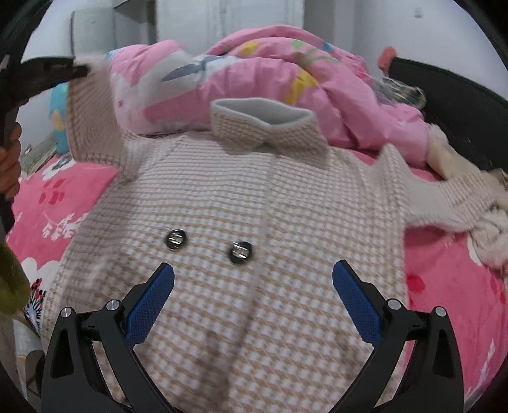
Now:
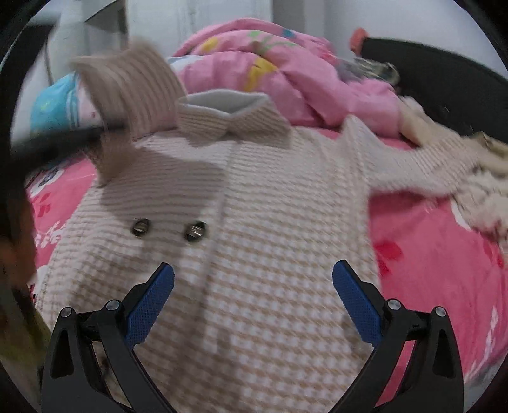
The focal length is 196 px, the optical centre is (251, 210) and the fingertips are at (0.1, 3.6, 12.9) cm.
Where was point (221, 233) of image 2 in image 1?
[267, 257]
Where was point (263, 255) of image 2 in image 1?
[308, 282]
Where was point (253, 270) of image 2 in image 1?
[298, 297]
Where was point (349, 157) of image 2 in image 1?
[386, 188]
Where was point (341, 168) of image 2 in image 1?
[378, 198]
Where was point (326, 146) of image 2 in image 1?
[363, 172]
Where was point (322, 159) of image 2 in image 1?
[359, 186]
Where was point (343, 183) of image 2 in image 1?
[380, 213]
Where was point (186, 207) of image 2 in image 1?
[227, 223]
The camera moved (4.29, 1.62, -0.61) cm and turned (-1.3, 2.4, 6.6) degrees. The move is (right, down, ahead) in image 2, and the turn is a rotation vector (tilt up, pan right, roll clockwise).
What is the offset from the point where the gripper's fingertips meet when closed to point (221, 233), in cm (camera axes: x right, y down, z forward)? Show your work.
Same point in image 1: (267, 257)
Lens distortion: small
Corrected for the turn = (267, 257) rotated by (1.3, -2.4, -6.6) degrees = (264, 251)
Disparity in x = 264 - 221 = 43 px
Pixels from centre = 264 - 251 = 13 px
Depth = (focal length * move right - pixels from centre * move ahead) / disparity = (196 * 4.29 - 13 * (-0.61)) / 43 = (840.84 - (-7.93)) / 43 = 848.77 / 43 = 19.7 cm
Right of the camera = (x - centre x) * depth / focal length = (221 - 251) * 19.7 / 196 = -3.0 cm
Down from the camera = (y - centre y) * depth / focal length = (233 - 210) * 19.7 / 196 = 2.3 cm
Offset = (right, down, depth) - fingertips = (-3.0, 2.3, 19.7) - (0.1, 3.6, 12.9) = (-3.1, -1.3, 6.8) cm
Would closing now pinch that exact spot? no
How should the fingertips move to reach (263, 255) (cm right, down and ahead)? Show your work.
Same point in image 1: (308, 282)
Lens distortion: too large to triangulate
Depth: about 18.3 cm
Right of the camera = (x - centre x) * depth / focal length = (263 - 251) * 18.3 / 196 = 1.1 cm
Down from the camera = (y - centre y) * depth / focal length = (255 - 210) * 18.3 / 196 = 4.2 cm
Offset = (right, down, depth) - fingertips = (1.1, 4.2, 18.3) - (0.1, 3.6, 12.9) = (1.0, 0.6, 5.4) cm
Would closing now pinch that exact spot? no
